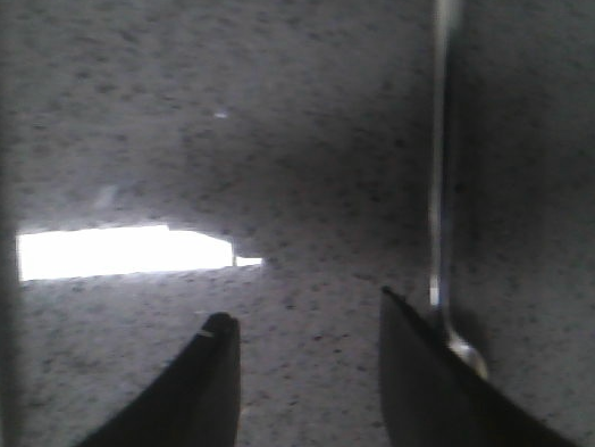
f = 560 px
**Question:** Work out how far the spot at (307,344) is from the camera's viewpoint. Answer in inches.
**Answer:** 8.1 in

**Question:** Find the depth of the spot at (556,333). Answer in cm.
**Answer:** 20.7 cm

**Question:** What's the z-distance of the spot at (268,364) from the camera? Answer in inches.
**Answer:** 8.2 in

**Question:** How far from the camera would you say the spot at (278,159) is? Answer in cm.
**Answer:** 19.3 cm

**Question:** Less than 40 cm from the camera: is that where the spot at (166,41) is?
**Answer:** yep

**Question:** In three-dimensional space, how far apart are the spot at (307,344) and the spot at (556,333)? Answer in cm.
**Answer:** 9.1 cm

